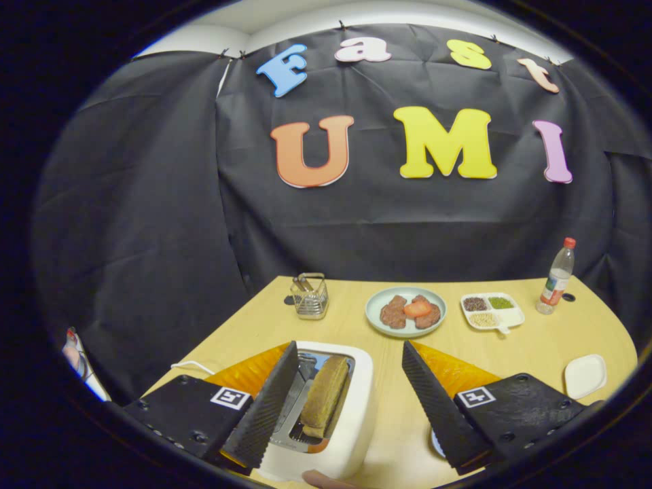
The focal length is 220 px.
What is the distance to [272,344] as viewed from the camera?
1.440 ft

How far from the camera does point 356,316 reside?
1.706ft

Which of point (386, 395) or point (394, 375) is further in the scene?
point (394, 375)

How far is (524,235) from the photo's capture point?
1.862ft

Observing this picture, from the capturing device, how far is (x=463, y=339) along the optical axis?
1.186 feet

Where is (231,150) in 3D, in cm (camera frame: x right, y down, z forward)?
(-40.8, -44.2, 76.6)

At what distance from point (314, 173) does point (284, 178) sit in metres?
0.119

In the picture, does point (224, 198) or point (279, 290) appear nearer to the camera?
point (279, 290)

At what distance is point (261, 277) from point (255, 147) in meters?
0.624

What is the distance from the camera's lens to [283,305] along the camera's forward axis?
604 millimetres

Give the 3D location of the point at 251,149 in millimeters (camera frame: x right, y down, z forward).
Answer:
(-314, -434, 770)

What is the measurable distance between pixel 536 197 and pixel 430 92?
0.608 meters

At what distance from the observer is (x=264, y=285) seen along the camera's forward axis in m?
0.928

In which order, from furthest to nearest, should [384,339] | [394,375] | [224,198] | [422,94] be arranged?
[224,198]
[422,94]
[384,339]
[394,375]

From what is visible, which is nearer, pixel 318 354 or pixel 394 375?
pixel 318 354

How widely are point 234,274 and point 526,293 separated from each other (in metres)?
1.123

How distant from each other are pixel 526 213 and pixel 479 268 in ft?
1.035

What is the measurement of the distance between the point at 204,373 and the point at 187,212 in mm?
642

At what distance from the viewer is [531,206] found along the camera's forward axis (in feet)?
1.729

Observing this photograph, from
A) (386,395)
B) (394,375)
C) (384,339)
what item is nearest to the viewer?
(386,395)

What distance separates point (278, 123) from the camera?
74.6 centimetres

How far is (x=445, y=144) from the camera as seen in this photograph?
0.596 meters

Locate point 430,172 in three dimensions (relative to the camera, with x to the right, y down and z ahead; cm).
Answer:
(34.8, -28.8, 64.5)
